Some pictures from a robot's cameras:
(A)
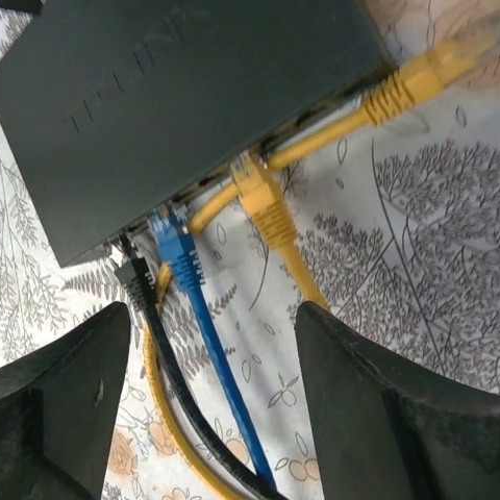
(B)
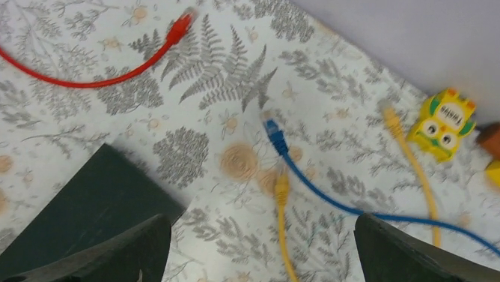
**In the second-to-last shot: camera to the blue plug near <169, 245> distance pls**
The depth is 183 millimetres.

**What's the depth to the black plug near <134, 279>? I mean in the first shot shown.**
197 millimetres.

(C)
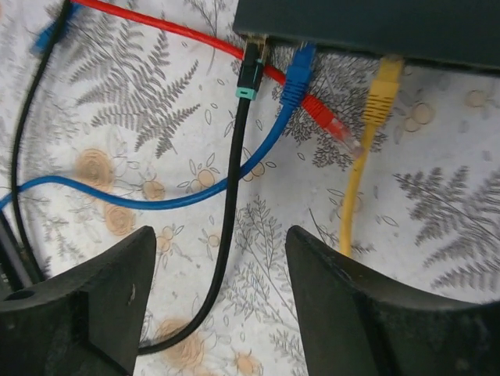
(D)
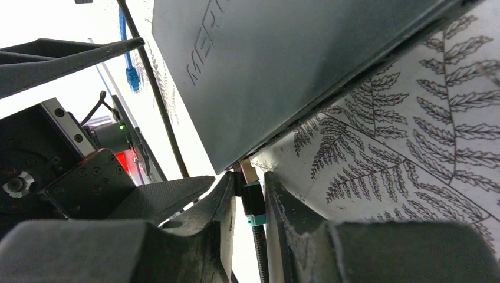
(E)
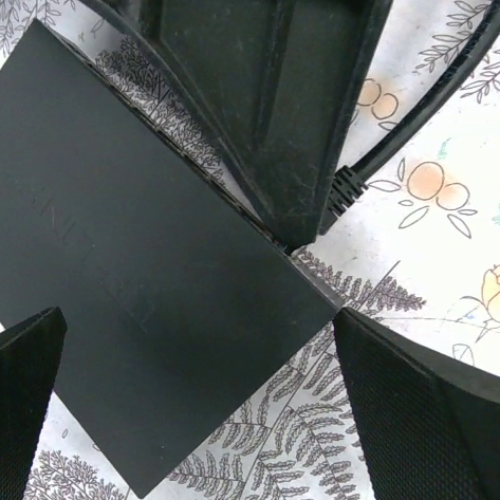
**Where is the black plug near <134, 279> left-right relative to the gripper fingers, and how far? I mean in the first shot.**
Should be 35 millimetres left.

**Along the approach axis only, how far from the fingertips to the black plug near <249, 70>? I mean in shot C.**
93 millimetres forward.

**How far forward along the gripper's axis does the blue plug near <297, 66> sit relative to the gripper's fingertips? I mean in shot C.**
Close to 87 millimetres.

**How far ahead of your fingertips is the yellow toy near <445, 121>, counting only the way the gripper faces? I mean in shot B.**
Close to 185 millimetres.

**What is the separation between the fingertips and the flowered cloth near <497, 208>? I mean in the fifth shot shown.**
About 101 millimetres from the flowered cloth near <497, 208>.

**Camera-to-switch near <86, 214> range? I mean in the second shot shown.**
It's 300 millimetres away.

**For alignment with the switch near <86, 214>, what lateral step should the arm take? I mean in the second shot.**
165 millimetres left or so.

